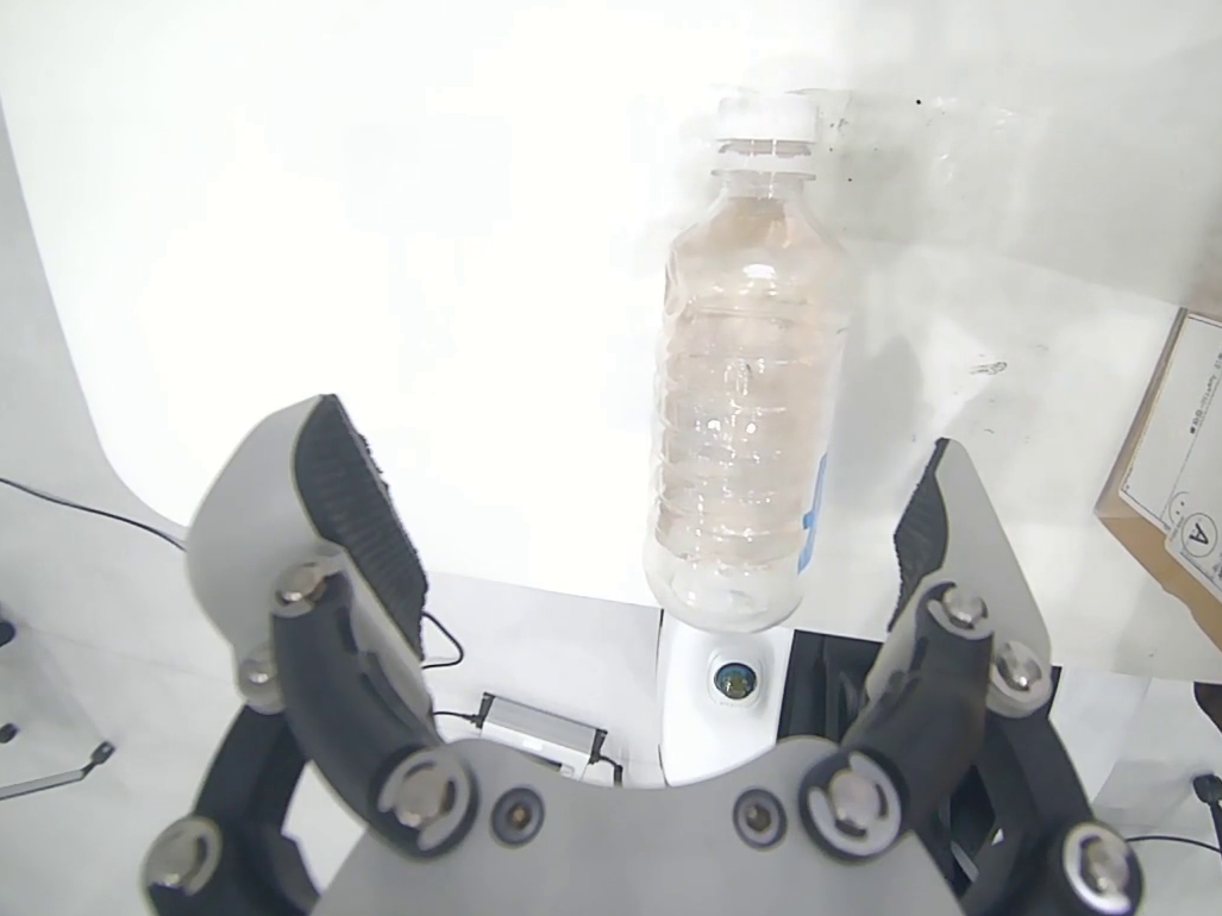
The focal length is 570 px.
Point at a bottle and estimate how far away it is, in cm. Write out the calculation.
Position in the image: (756, 286)
Endpoints: (727, 630), (776, 96)
Apparent size = √((776 − 727)² + (630 − 96)²) = 536 px
Real size ≈ 17.6 cm
Depth = focal length × real size ÷ apparent size = 570 × 17.6 ÷ 536 = 18.7 cm
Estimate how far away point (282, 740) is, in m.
0.077
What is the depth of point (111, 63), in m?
0.212
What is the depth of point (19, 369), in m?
1.069
